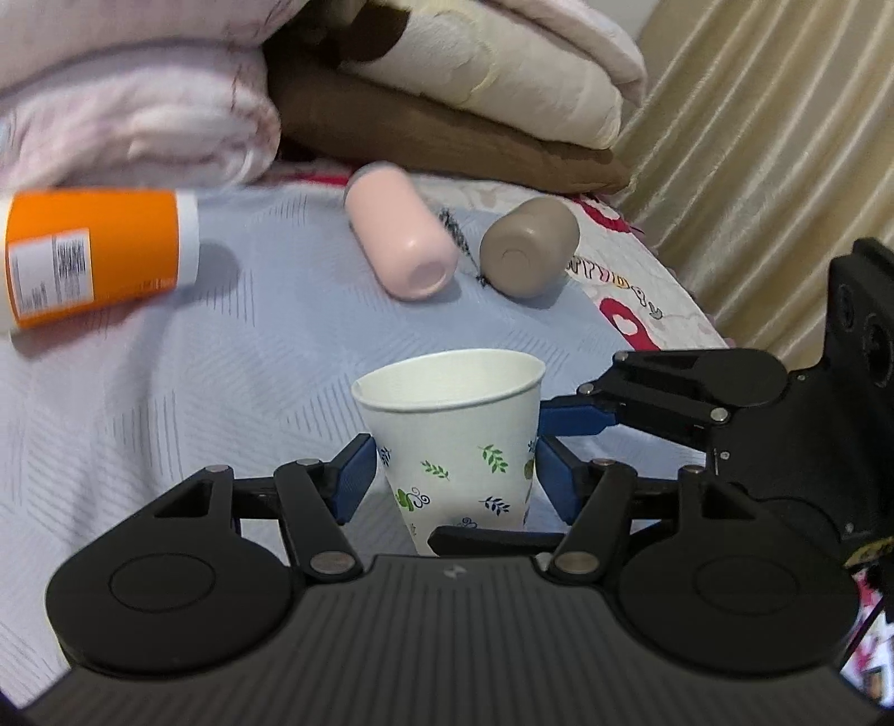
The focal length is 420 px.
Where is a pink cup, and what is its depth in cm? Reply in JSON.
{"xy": [396, 240], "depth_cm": 27.9}
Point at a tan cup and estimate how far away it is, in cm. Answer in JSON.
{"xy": [527, 245], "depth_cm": 33.3}
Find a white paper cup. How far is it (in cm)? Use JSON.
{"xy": [454, 440], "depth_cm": 12.5}
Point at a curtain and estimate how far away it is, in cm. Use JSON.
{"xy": [755, 139], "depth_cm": 75.0}
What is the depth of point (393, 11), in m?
0.329
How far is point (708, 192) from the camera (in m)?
0.896
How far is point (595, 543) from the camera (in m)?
0.065
